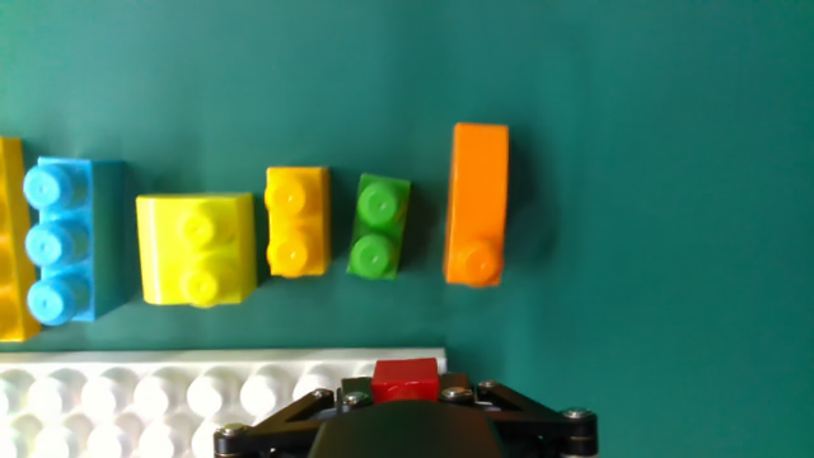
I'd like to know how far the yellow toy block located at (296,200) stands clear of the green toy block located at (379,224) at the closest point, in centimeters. 1.2 cm
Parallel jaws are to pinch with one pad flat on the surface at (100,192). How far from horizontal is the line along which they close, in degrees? 3 degrees
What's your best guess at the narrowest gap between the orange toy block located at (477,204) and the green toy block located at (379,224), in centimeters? 2.4 cm
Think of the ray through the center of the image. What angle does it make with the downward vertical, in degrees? 8 degrees
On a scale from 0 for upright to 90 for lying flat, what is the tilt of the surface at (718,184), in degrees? 90 degrees
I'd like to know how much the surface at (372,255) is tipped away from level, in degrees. 5 degrees
